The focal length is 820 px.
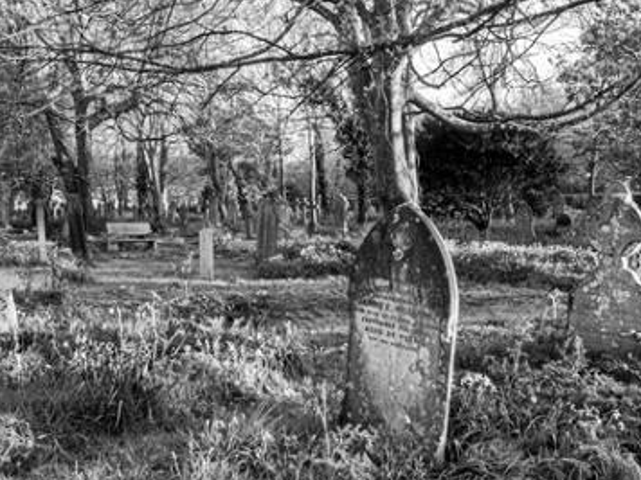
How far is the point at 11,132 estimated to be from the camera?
498 centimetres

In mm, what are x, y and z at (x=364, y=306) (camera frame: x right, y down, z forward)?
(203, 309, 3811)

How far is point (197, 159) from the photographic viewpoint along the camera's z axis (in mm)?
6181

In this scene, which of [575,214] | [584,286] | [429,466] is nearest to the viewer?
[429,466]

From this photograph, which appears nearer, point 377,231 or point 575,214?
point 377,231

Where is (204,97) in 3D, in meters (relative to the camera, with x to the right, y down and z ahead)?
(-0.62, -0.76, 4.42)

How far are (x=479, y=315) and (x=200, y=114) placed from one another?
76.1 inches

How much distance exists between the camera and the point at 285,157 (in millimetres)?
5953

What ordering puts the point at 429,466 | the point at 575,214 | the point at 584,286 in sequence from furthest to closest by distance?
the point at 575,214 → the point at 584,286 → the point at 429,466

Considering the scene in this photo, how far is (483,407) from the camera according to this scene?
386 centimetres

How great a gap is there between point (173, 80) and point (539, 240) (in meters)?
2.91

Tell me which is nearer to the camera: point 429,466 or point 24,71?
point 429,466

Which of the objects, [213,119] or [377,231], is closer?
[377,231]

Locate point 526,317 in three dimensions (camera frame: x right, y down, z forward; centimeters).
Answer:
(121, 46, 485)

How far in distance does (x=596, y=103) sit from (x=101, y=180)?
3.80 m

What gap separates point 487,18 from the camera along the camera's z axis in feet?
13.9

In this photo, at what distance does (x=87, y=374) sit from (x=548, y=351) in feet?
8.46

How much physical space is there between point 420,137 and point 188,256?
2045 mm

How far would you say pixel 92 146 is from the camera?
5468mm

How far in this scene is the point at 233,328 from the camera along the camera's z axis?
4.51m

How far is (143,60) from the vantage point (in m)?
4.22

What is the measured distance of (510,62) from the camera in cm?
452

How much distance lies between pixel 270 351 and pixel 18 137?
2.23 metres
